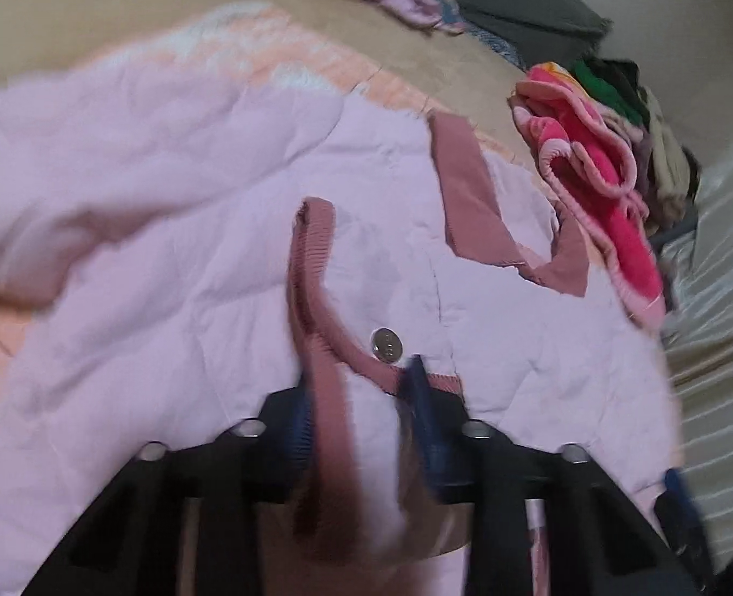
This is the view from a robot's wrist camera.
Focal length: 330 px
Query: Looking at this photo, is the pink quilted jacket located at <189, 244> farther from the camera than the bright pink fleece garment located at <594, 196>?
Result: No.
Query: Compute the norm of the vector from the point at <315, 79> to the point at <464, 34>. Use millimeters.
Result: 1172mm.
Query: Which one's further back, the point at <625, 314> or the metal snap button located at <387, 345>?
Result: The point at <625, 314>.
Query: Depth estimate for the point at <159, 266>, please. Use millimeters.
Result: 116mm.
